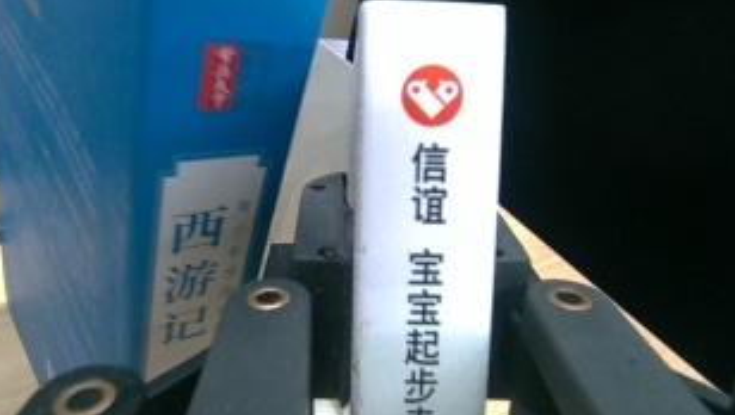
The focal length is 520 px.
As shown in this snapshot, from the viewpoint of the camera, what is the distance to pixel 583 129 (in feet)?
3.87

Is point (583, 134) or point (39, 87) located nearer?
point (39, 87)

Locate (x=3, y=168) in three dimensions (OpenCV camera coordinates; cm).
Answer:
(-15.0, -1.6, 20.3)

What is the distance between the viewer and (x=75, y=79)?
107mm

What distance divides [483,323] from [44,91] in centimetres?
12.3

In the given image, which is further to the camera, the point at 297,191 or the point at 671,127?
the point at 671,127

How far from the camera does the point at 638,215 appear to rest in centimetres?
106.1

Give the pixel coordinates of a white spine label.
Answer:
(206, 275)

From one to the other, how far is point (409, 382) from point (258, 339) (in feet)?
0.08

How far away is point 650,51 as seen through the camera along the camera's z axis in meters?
1.03

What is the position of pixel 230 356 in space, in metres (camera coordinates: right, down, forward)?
(-0.016, 0.018, 0.061)

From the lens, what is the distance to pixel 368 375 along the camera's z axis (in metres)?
0.07

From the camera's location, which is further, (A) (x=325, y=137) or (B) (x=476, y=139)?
(A) (x=325, y=137)

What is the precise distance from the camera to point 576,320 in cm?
7.0

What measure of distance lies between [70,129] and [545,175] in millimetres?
1281

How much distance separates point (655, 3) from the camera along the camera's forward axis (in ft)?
3.33

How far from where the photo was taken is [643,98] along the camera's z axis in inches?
41.18
